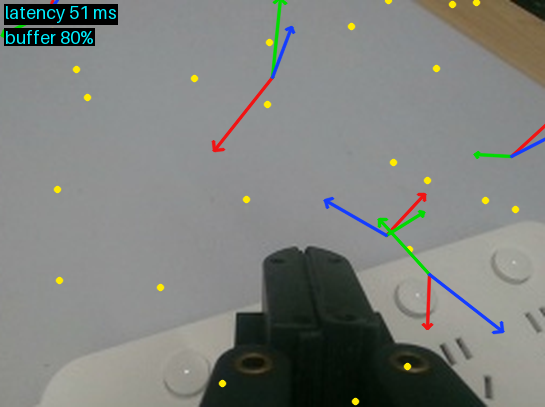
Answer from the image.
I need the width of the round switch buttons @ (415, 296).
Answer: 1.5 cm
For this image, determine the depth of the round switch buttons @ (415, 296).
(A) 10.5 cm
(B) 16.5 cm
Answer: B
